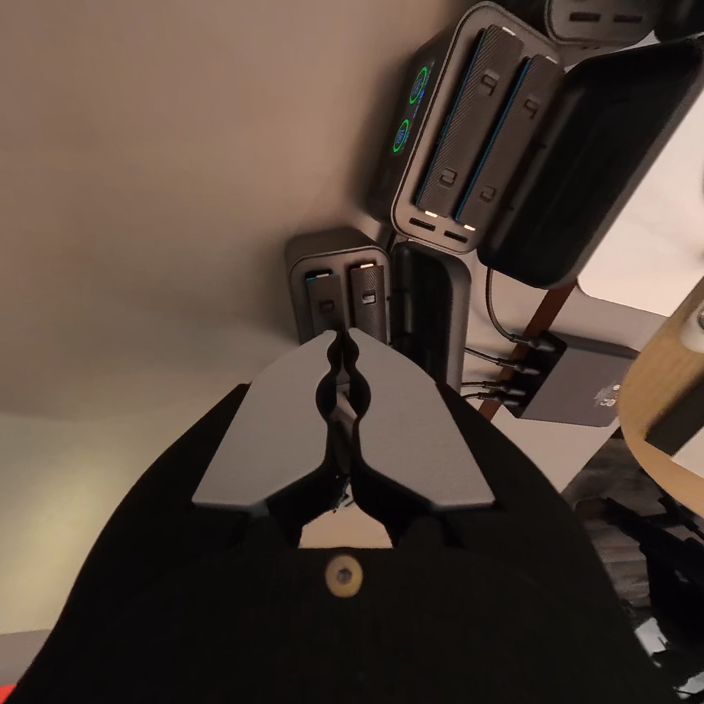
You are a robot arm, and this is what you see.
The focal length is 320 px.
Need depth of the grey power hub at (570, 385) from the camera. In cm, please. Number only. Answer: 24.5
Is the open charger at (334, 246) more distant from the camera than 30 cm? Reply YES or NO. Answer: NO
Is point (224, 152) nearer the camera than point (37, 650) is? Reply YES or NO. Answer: YES
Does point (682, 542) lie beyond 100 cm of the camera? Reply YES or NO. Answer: YES
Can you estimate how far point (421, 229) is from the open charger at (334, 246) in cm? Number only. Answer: 3.9
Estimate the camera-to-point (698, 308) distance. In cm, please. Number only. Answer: 12.2
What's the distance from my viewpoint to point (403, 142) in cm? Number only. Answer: 13.2
